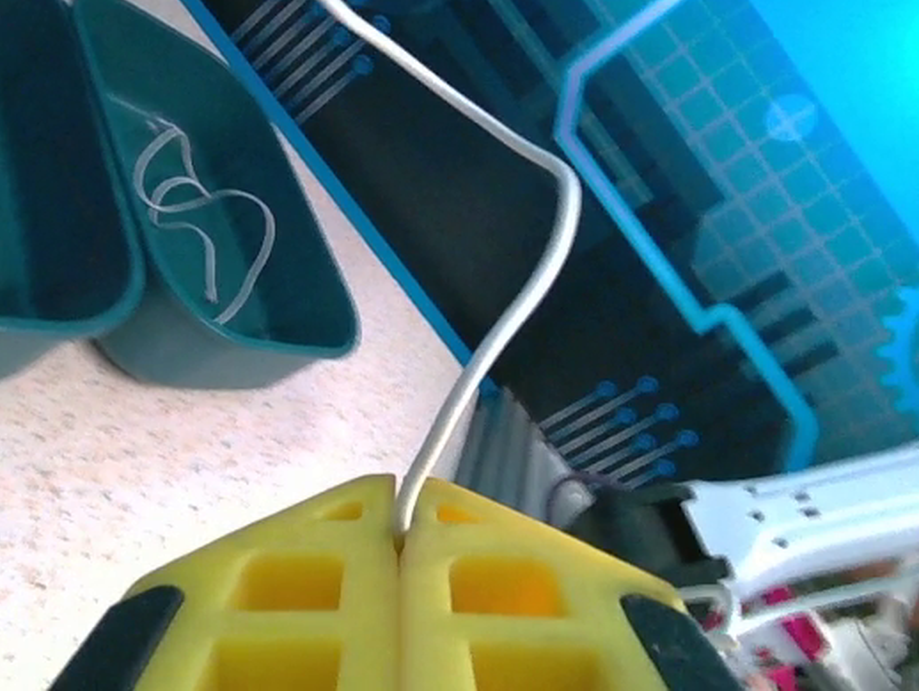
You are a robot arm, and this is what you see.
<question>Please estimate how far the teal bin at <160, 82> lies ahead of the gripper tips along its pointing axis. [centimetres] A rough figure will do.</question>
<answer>41 centimetres</answer>
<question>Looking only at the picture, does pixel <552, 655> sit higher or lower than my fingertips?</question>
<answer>Lower</answer>
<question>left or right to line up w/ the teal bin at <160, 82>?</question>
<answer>Left</answer>
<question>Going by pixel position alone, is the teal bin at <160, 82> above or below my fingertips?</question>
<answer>Above</answer>
